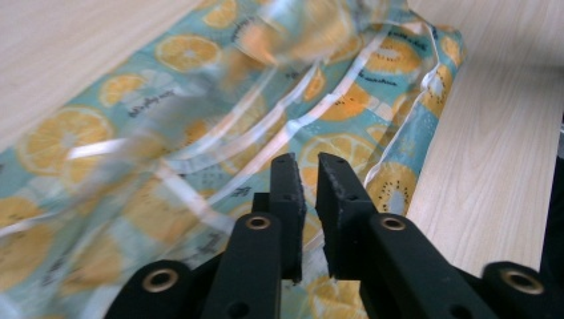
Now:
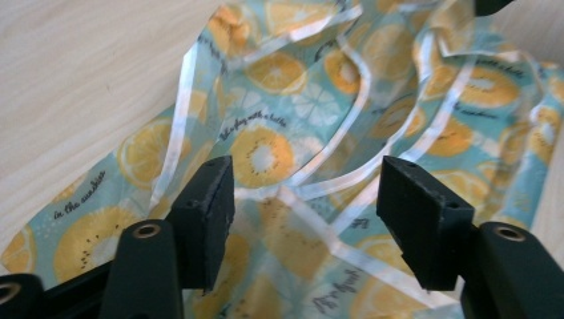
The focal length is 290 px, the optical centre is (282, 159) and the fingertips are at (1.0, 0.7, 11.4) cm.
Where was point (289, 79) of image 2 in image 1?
[203, 59]
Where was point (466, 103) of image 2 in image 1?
[370, 70]
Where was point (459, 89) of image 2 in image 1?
[366, 57]
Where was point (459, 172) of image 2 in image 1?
[347, 134]
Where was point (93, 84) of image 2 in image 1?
out of view
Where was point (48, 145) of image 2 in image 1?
out of view
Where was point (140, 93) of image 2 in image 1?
[49, 88]
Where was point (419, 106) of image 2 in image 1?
[321, 70]
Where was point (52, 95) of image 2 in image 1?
out of view
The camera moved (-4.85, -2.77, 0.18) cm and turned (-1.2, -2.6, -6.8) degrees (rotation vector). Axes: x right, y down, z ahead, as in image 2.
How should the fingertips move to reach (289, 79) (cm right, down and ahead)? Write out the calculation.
Same point in image 1: (203, 59)
Lens distortion: small
With the camera's turn undone = (203, 59) rotated by (1.2, 2.6, 6.8) degrees = (229, 45)
Shift in x = 229 − 289 = -60 px
Pixels from centre = 229 − 282 = -53 px
Depth = (focal length × move right − pixels from centre × move ahead) / shift = (290 × (-4.85) − (-53) × 0.18) / (-60) = (-1406.5 − (-9.54)) / (-60) = -1396.96 / (-60) = 23.3 cm
Right of the camera = (x − centre x) × depth / focal length = (289 − 282) × 23.3 / 290 = 0.6 cm
Down from the camera = (y − centre y) × depth / focal length = (79 − 159) × 23.3 / 290 = -6.4 cm
Offset = (right, down, depth) − fingertips = (0.6, -6.4, 23.3) − (1.0, 0.7, 11.4) = (-0.4, -7.1, 11.9) cm
Would closing now pinch that exact spot? no
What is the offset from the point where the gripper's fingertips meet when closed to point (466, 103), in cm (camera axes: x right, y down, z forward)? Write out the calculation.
Same point in image 1: (370, 70)
Lens distortion: small
With the camera's turn undone = (370, 70) rotated by (1.2, 2.6, 6.8) degrees = (396, 74)
Shift in x = 396 − 466 = -70 px
Pixels from centre = 396 − 282 = 114 px
Depth = (focal length × move right − pixels from centre × move ahead) / shift = (290 × (-4.85) − 114 × 0.18) / (-70) = (-1406.5 − 20.52) / (-70) = -1427.02 / (-70) = 20.4 cm
Right of the camera ≈ 13.1 cm
Down from the camera ≈ -4.0 cm
Offset = (right, down, depth) − fingertips = (13.1, -4.0, 20.4) − (1.0, 0.7, 11.4) = (12.1, -4.7, 9.0) cm
Would closing now pinch that exact spot? no
